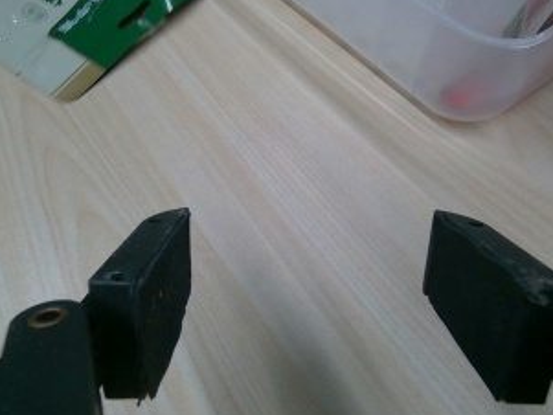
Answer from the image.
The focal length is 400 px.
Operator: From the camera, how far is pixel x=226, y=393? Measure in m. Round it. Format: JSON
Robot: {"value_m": 0.13}
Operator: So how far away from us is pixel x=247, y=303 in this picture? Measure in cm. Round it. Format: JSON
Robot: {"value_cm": 14}
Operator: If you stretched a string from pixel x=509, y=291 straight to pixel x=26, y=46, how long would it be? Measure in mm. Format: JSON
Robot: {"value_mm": 259}
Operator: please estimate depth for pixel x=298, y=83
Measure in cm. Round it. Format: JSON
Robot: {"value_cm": 20}
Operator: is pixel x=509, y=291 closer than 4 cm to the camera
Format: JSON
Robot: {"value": false}
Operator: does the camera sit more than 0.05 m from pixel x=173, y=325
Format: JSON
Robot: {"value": true}
